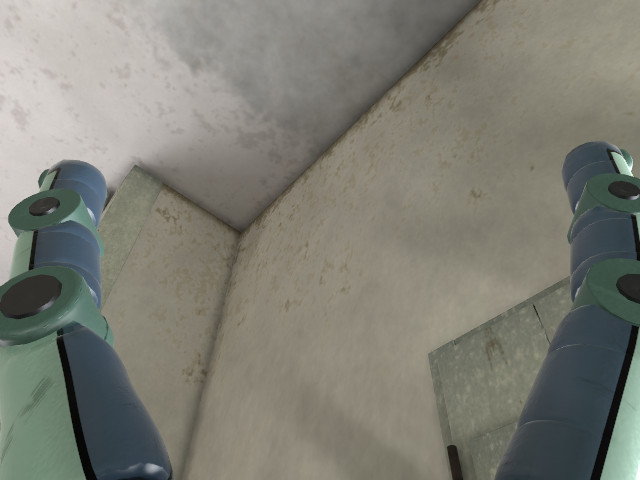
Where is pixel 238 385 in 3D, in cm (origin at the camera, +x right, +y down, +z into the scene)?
(-20.0, 35.7, 115.5)

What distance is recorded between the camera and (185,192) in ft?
5.58

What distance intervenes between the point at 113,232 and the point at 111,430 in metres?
1.48

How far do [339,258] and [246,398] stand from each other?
390mm

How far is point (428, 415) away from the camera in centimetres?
66.2

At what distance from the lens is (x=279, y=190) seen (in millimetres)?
1685

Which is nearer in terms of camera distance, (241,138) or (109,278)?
(109,278)

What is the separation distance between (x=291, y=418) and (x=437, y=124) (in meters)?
0.71

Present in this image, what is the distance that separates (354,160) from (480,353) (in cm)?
82.5

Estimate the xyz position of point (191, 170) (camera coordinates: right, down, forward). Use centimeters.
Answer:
(-44.8, -24.2, 164.0)

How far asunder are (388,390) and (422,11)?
1.03 m

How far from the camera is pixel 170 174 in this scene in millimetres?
1653

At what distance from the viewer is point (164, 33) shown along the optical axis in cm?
134.0

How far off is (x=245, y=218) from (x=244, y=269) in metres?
0.28

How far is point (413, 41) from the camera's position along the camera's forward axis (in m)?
1.34

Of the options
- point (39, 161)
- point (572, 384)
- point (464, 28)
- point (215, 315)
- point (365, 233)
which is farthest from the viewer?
point (39, 161)

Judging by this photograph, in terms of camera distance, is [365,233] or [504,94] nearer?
[504,94]

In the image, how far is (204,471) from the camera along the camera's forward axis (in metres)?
1.06

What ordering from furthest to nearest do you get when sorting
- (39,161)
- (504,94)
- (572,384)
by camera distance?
(39,161)
(504,94)
(572,384)

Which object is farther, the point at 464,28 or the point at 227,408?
the point at 464,28

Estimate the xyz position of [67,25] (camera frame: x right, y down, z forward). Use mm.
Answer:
(-716, -608, 1333)

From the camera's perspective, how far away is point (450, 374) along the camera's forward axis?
0.64 meters

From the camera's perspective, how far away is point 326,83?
142.3 centimetres
